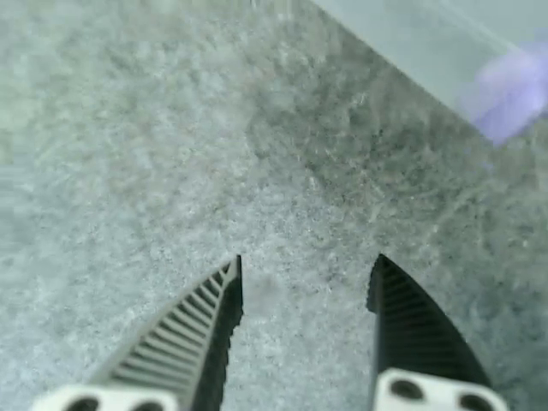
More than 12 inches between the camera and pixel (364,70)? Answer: No
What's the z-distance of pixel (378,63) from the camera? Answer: 17.1 centimetres
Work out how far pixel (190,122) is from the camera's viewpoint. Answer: 18.5 centimetres
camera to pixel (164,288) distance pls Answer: 19.9 centimetres
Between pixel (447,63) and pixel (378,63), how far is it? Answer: 2.9 centimetres
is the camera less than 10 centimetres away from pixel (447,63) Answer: No
